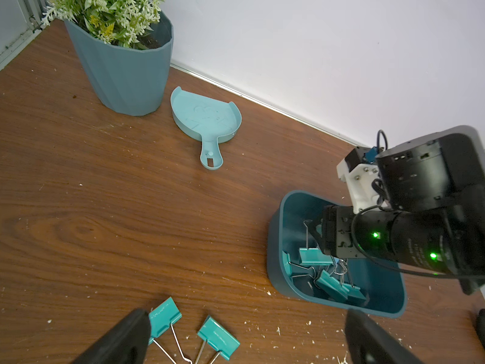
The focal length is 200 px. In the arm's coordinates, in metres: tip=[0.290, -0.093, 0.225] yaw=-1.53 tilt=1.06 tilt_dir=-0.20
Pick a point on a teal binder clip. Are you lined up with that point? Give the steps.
Teal binder clip: pixel (214, 335)
Where the gripper would land if it went straight down: (180, 320)
Gap right in the image ≈ 0.046 m
Gap up in the image ≈ -0.015 m
Image right, in the arm's axes = (cos(yaw), sin(yaw)) = (cos(-1.53), sin(-1.53)) = (0.041, -0.999)
Image up, in the arm's axes = (-sin(yaw), cos(yaw)) = (0.999, 0.041)
Move = gap right * image right + gap up * image up = 0.046 * (0.041, -0.999) + (-0.015) * (0.999, 0.041) = (-0.013, -0.047) m
Target = tip + move = (0.290, -0.093) + (-0.013, -0.047) = (0.277, -0.140) m
Length of the move = sqrt((-0.013)^2 + (-0.047)^2) = 0.049 m
Lined up (within 0.02 m)? 0.049 >= 0.02, so no
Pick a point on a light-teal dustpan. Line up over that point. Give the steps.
Light-teal dustpan: pixel (208, 119)
Where the gripper would land if it went straight down: (180, 320)
Gap right in the image ≈ 0.005 m
Gap up in the image ≈ 0.343 m
Image right, in the arm's axes = (cos(yaw), sin(yaw)) = (cos(-1.53), sin(-1.53)) = (0.041, -0.999)
Image up, in the arm's axes = (-sin(yaw), cos(yaw)) = (0.999, 0.041)
Move = gap right * image right + gap up * image up = 0.005 * (0.041, -0.999) + 0.343 * (0.999, 0.041) = (0.343, 0.009) m
Target = tip + move = (0.290, -0.093) + (0.343, 0.009) = (0.633, -0.084) m
Length of the move = sqrt(0.343^2 + 0.009^2) = 0.343 m
Lined up before moving (within 0.02 m)? 0.343 >= 0.02, so no
